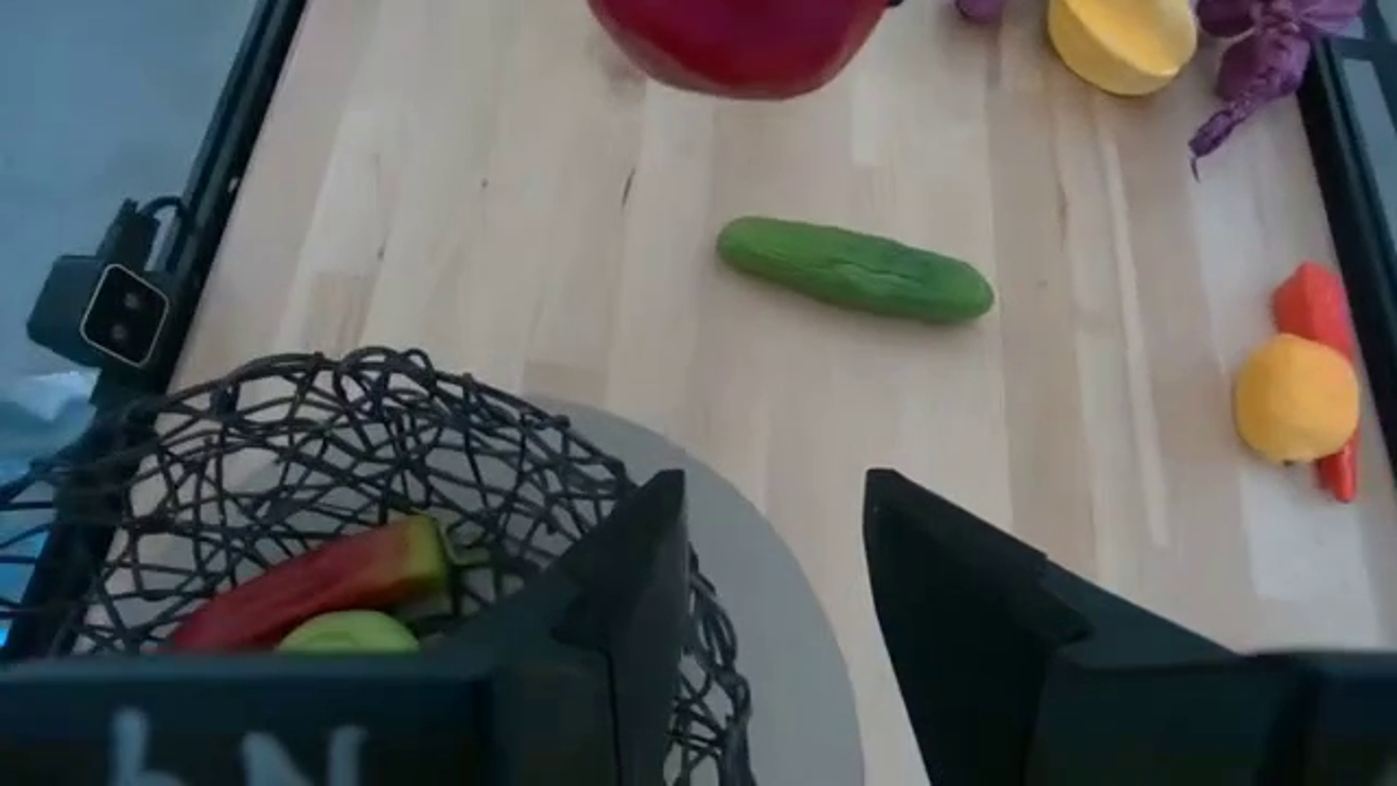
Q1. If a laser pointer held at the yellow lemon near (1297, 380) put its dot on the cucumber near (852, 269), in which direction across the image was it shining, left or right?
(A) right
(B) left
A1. B

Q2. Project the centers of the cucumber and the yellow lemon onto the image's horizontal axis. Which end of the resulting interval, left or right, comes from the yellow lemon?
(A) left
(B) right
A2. B

